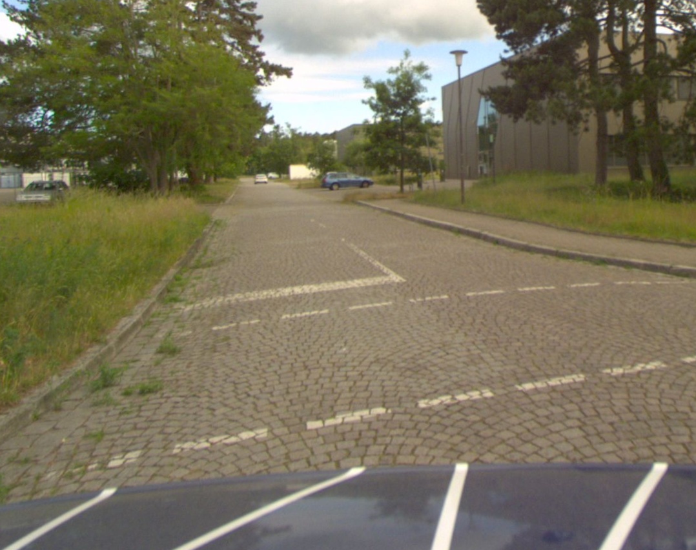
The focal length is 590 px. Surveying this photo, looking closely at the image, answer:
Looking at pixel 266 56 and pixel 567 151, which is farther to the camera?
pixel 266 56

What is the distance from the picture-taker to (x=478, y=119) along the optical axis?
5095 cm

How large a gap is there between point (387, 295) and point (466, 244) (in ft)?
19.2

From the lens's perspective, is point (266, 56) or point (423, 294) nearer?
point (423, 294)

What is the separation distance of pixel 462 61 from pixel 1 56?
30.8m

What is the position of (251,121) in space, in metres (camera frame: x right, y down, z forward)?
(-4.74, -7.95, 30.85)

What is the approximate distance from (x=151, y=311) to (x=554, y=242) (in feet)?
25.1

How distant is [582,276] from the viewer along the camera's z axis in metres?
8.77

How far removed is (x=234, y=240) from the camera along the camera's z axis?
53.2 ft

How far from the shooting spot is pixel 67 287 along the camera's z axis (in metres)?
6.87

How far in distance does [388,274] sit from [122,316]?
13.9 feet

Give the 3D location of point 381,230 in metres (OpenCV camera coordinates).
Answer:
(1.02, -1.21, 16.12)

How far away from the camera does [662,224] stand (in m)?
10.8

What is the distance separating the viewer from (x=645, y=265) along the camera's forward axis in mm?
8904

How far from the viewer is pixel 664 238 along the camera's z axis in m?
10.3

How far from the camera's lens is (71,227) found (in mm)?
14455

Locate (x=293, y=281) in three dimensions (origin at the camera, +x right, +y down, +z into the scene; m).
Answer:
(-0.75, 0.05, 9.58)

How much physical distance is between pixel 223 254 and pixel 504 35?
15659 millimetres

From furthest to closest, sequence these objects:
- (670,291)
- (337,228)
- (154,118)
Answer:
(154,118), (337,228), (670,291)

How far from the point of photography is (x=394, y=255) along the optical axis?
37.3 feet

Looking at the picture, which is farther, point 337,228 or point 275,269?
point 337,228

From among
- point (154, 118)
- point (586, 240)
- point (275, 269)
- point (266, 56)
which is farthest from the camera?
point (266, 56)

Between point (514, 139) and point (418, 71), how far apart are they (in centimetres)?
1713
